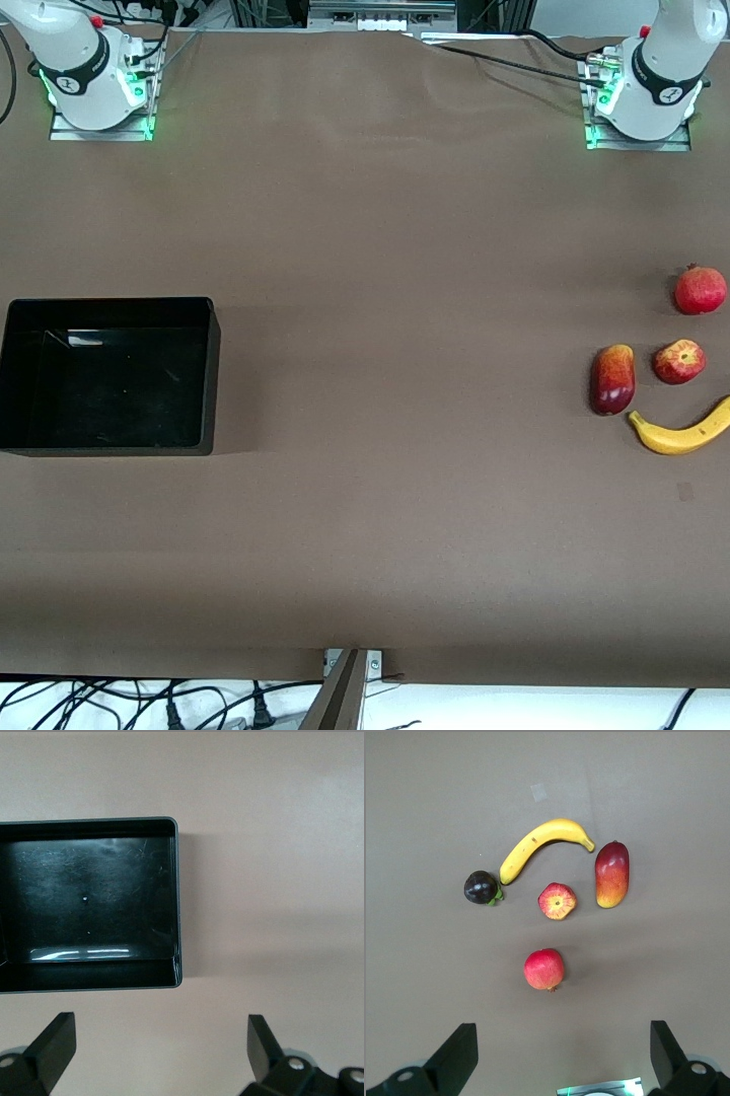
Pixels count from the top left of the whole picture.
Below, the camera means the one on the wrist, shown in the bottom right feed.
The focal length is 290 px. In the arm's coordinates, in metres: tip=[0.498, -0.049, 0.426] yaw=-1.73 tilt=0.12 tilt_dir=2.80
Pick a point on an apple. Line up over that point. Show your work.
Apple: pixel (557, 900)
Where the gripper would land: (584, 903)
Offset right in the image ≈ -0.046 m
Offset up in the image ≈ 0.016 m
Image right, in the arm's axes = (cos(yaw), sin(yaw)) = (cos(-1.73), sin(-1.73)) = (-0.159, -0.987)
Image up, in the arm's axes = (-sin(yaw), cos(yaw)) = (0.987, -0.159)
Move = offset right × image right + offset up × image up = -0.046 × (-0.159, -0.987) + 0.016 × (0.987, -0.159) = (0.023, 0.043) m
Target = tip + move = (0.498, -0.049) + (0.023, 0.043) = (0.521, -0.006) m
Length of the move = √(0.023² + 0.043²) = 0.049 m
Lined up before the move (within 0.02 m)? 0.049 ≥ 0.02, so no
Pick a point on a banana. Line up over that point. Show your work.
Banana: pixel (535, 839)
Where the gripper would land: (584, 903)
Offset right in the image ≈ -0.085 m
Offset up in the image ≈ 0.123 m
Image right, in the arm's axes = (cos(yaw), sin(yaw)) = (cos(-1.73), sin(-1.73)) = (-0.159, -0.987)
Image up, in the arm's axes = (-sin(yaw), cos(yaw)) = (0.987, -0.159)
Move = offset right × image right + offset up × image up = -0.085 × (-0.159, -0.987) + 0.123 × (0.987, -0.159) = (0.135, 0.064) m
Target = tip + move = (0.498, -0.049) + (0.135, 0.064) = (0.633, 0.015) m
Length of the move = √(0.135² + 0.064²) = 0.149 m
Lined up before the move (within 0.02 m)? 0.149 ≥ 0.02, so no
